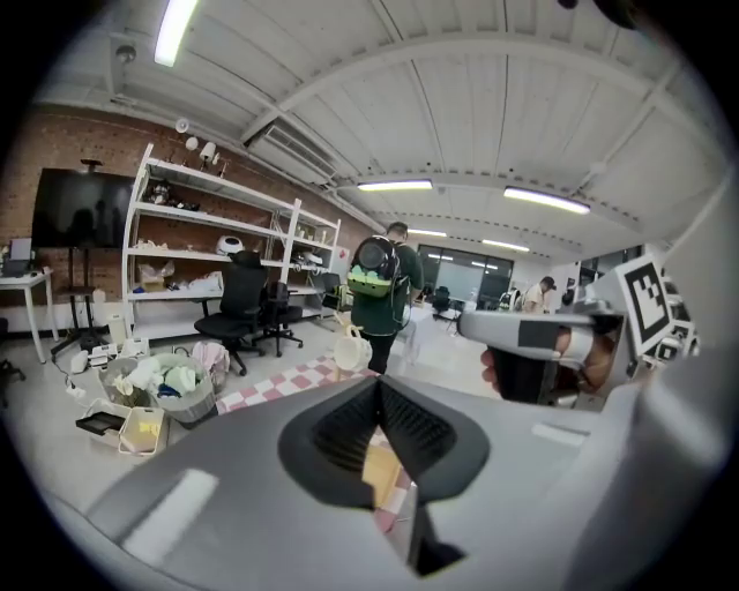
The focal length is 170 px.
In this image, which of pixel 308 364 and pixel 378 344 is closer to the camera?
pixel 308 364

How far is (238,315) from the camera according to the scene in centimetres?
156.0

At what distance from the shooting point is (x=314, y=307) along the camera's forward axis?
3375 millimetres

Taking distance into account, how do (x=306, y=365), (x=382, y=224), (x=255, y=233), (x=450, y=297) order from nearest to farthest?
(x=306, y=365), (x=255, y=233), (x=382, y=224), (x=450, y=297)

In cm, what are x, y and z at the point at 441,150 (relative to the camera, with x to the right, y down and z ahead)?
(88.2, -182.6, 174.4)

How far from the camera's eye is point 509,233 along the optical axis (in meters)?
3.36

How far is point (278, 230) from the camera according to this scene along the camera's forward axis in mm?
2525

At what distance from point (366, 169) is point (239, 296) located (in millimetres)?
2700

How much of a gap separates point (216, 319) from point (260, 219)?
1.73m

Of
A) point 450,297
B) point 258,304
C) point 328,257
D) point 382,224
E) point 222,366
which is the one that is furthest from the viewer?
point 450,297

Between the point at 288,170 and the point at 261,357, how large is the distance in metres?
2.79

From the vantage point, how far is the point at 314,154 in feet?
6.57

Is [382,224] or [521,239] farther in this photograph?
[382,224]

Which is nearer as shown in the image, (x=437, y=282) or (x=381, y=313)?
(x=381, y=313)

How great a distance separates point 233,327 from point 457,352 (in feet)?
11.20

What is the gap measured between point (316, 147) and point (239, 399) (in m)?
2.93

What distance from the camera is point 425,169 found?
223.9 centimetres

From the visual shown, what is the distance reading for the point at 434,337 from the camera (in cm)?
365.5

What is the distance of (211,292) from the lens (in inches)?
61.20

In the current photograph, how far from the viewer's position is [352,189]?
3488mm

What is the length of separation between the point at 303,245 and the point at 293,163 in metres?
1.43

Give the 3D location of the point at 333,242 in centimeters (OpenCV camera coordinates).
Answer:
(-75.4, -100.0, 325.5)

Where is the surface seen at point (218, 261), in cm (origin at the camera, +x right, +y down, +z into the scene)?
(-204.9, -44.2, 186.5)
